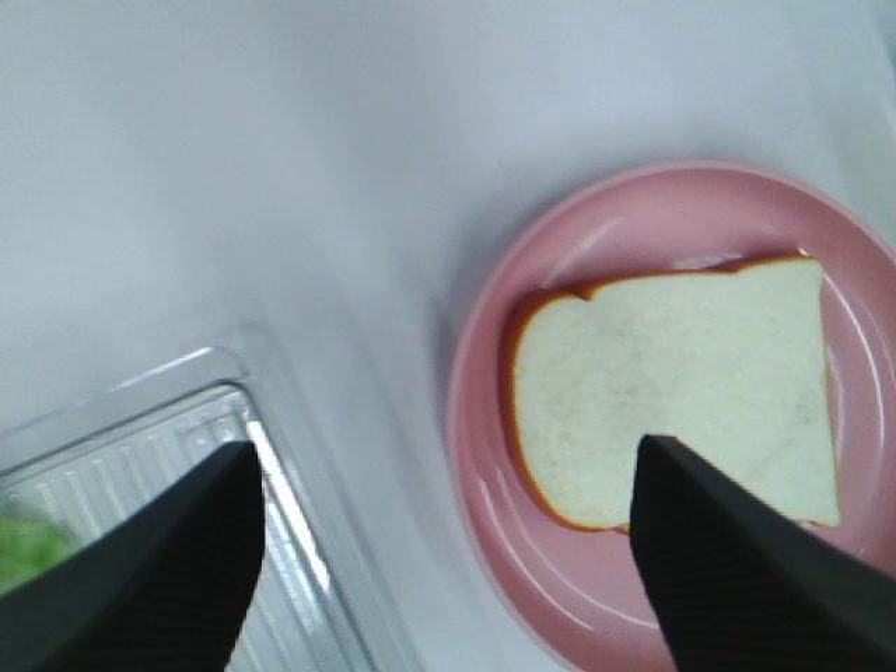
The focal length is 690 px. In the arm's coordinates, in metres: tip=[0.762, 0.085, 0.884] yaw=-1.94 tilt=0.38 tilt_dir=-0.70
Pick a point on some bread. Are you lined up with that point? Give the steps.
Bread: at (707, 357)
Spot straight below the gripper: (385, 379)
Gap right in the image ≈ 0.123 m
Gap up in the image ≈ 0.012 m
Image right, in the arm's axes = (cos(yaw), sin(yaw)) = (cos(-1.94), sin(-1.94)) = (-0.361, -0.933)
Image up, in the arm's axes = (-sin(yaw), cos(yaw)) = (0.933, -0.361)
Move = gap right × image right + gap up × image up = 0.123 × (-0.361, -0.933) + 0.012 × (0.933, -0.361) = (-0.033, -0.119) m
New position = tip + move = (0.762, 0.085) + (-0.033, -0.119) = (0.729, -0.034) m
Length of the move = √((-0.033)² + (-0.119)²) = 0.123 m
Lined up (within 0.02 m)? 0.123 ≥ 0.02, so no
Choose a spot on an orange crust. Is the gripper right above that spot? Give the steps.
Orange crust: at (583, 290)
Spot straight below the gripper: (385, 379)
Gap right in the image ≈ 0.075 m
Gap up in the image ≈ 0.037 m
Image right, in the arm's axes = (cos(yaw), sin(yaw)) = (cos(-1.94), sin(-1.94)) = (-0.361, -0.933)
Image up, in the arm's axes = (-sin(yaw), cos(yaw)) = (0.933, -0.361)
Move = gap right × image right + gap up × image up = 0.075 × (-0.361, -0.933) + 0.037 × (0.933, -0.361) = (0.007, -0.083) m
New position = tip + move = (0.762, 0.085) + (0.007, -0.083) = (0.769, 0.002) m
Length of the move = √(0.007² + (-0.083)²) = 0.083 m
Lined up (within 0.02 m)? 0.083 ≥ 0.02, so no
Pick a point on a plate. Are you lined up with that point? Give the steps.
Plate: at (695, 213)
Spot straight below the gripper: (385, 379)
Gap right in the image ≈ 0.123 m
Gap up in the image ≈ 0.070 m
Image right, in the arm's axes = (cos(yaw), sin(yaw)) = (cos(-1.94), sin(-1.94)) = (-0.361, -0.933)
Image up, in the arm's axes = (-sin(yaw), cos(yaw)) = (0.933, -0.361)
Move = gap right × image right + gap up × image up = 0.123 × (-0.361, -0.933) + 0.070 × (0.933, -0.361) = (0.021, -0.140) m
New position = tip + move = (0.762, 0.085) + (0.021, -0.140) = (0.783, -0.055) m
Length of the move = √(0.021² + (-0.140)²) = 0.142 m
Lined up (within 0.02 m)? 0.142 ≥ 0.02, so no
